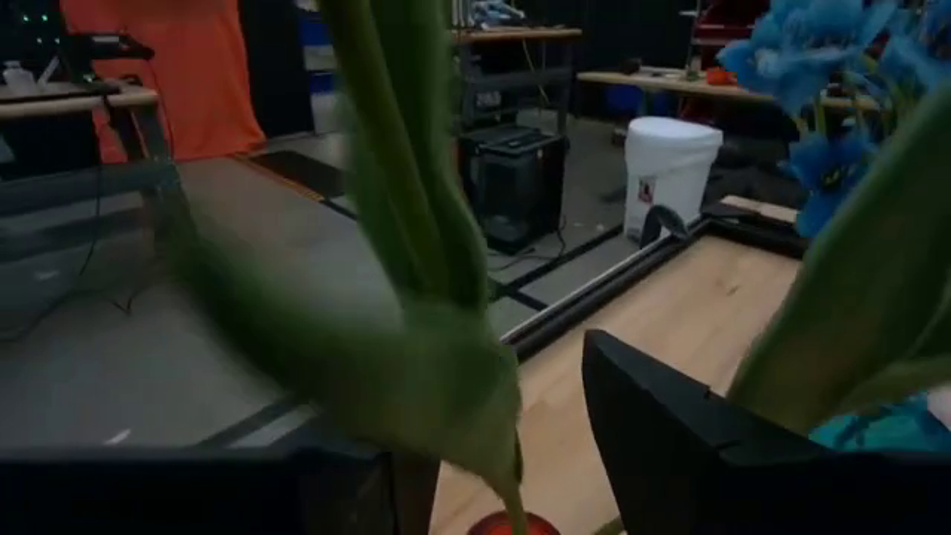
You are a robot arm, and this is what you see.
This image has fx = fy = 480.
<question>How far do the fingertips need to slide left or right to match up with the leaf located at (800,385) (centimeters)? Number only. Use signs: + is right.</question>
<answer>4.6</answer>
